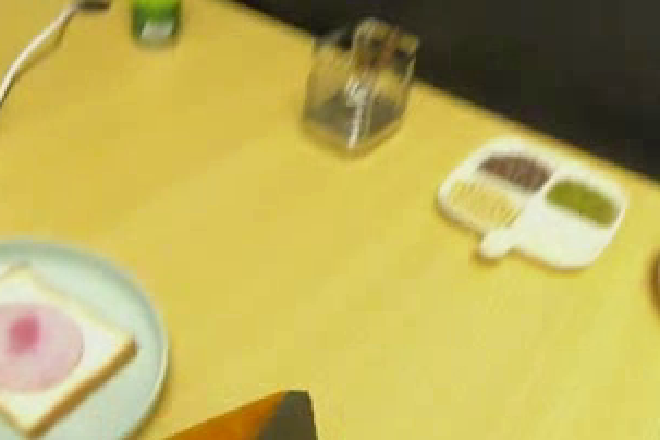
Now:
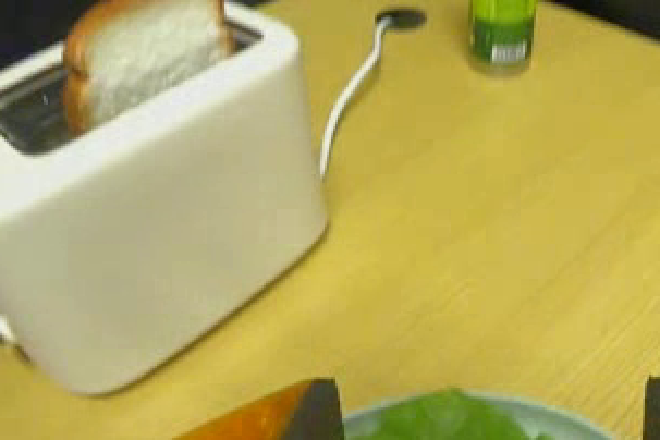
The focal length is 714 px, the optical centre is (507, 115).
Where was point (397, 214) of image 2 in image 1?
[39, 142]
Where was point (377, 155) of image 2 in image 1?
[38, 103]
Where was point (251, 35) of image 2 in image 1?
out of view
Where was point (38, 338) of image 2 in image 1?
out of view
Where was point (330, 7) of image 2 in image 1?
out of view
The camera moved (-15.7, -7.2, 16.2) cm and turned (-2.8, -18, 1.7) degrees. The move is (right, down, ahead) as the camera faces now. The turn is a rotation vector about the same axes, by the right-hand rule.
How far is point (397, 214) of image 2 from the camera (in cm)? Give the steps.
In image 1: (39, 142)
Lens distortion: too large to triangulate
Estimated depth ≈ 49.8 cm
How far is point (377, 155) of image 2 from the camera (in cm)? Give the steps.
In image 1: (38, 103)
Lens distortion: too large to triangulate
Estimated depth ≈ 55.3 cm
